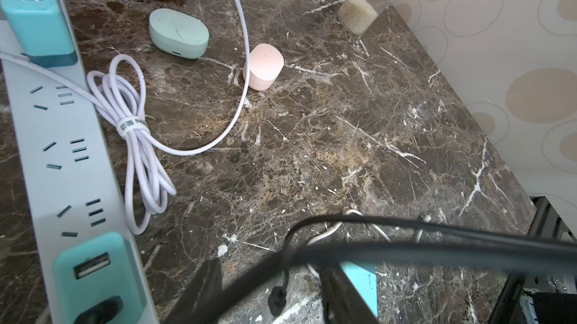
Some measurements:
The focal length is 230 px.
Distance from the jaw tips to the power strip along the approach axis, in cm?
Roughly 5.5 centimetres

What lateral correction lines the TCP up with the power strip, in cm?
Left: 12.4 centimetres

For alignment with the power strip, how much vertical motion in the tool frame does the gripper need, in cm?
Up: 0.2 centimetres

